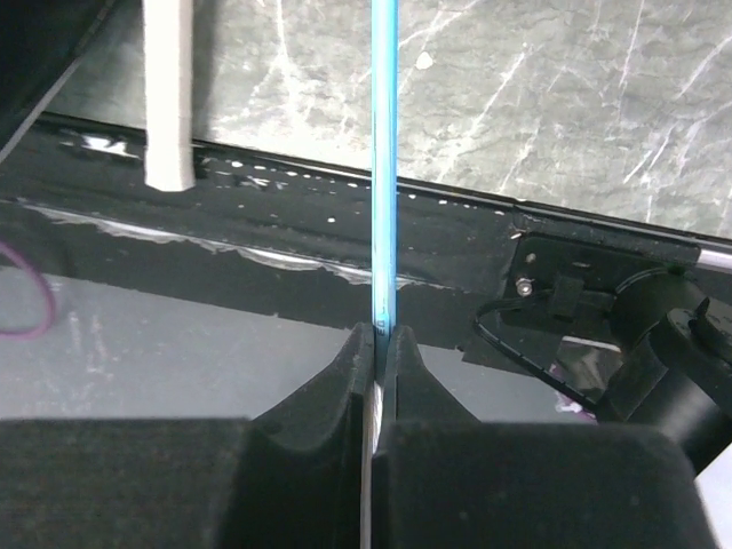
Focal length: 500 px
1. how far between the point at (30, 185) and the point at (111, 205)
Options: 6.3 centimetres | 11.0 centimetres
6.3 centimetres
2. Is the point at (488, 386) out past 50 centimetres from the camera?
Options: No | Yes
No
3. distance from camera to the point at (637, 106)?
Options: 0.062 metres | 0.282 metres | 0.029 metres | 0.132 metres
0.282 metres
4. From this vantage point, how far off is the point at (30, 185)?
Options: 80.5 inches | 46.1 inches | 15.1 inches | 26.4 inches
15.1 inches
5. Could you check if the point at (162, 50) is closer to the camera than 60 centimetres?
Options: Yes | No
Yes
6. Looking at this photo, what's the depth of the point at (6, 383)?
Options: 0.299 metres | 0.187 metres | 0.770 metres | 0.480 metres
0.480 metres
